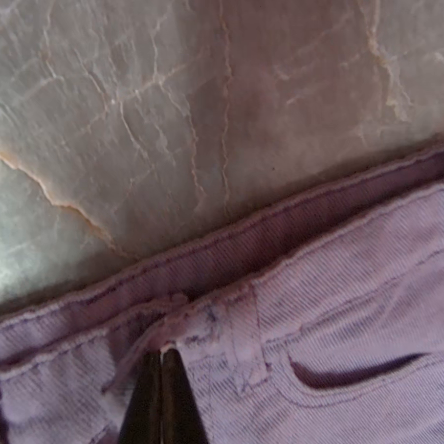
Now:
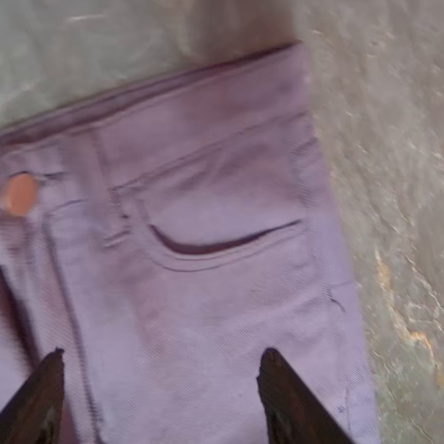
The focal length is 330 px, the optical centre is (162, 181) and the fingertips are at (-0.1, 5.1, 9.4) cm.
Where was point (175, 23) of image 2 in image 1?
[372, 5]
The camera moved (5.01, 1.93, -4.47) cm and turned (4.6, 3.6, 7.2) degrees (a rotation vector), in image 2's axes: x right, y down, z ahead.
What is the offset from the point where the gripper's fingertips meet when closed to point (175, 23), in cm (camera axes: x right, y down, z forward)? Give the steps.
Same point in image 1: (372, 5)
Lens distortion: small
Without the rotation = (372, 5) rotated by (-4.6, -3.6, -7.2) degrees = (316, 21)
Parallax in x = 316 - 175 = 141 px
Pixels from centre = 316 - 162 = 154 px
Depth = (focal length * move right - pixels from centre * move ahead) / parallax = (330 * 5.01 - 154 * (-4.47)) / 141 = (1653.3 - (-688.38)) / 141 = 2341.68 / 141 = 16.6 cm
Right of the camera ≈ 0.7 cm
Down from the camera ≈ -7.4 cm
From the fingertips = (right, down, depth) - fingertips = (0.7, -7.4, 16.6) - (-0.1, 5.1, 9.4) = (0.8, -12.5, 7.2) cm
Between the fingers? no
